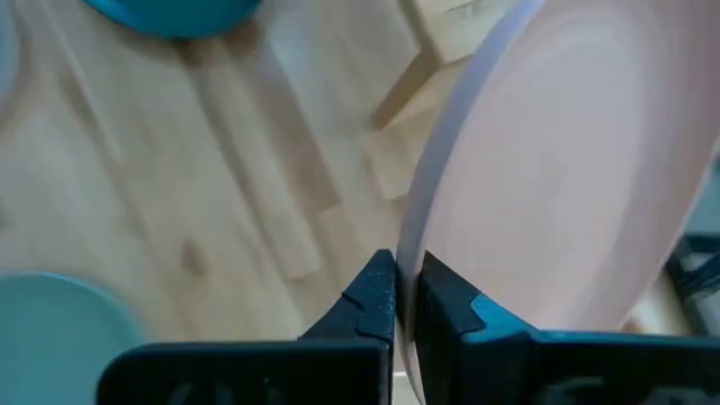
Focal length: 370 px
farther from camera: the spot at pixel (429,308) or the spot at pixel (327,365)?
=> The spot at pixel (429,308).
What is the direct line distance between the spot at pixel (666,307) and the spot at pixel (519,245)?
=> 43.5 cm.
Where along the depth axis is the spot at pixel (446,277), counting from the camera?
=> 8.5 cm.
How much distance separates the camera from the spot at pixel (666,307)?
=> 43.8 cm.
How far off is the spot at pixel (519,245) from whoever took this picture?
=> 14.6 cm.
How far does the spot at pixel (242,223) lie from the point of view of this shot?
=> 35.1 cm.
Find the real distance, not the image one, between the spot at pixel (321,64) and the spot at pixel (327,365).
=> 37.7 cm.
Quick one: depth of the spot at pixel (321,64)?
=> 37.4 cm.
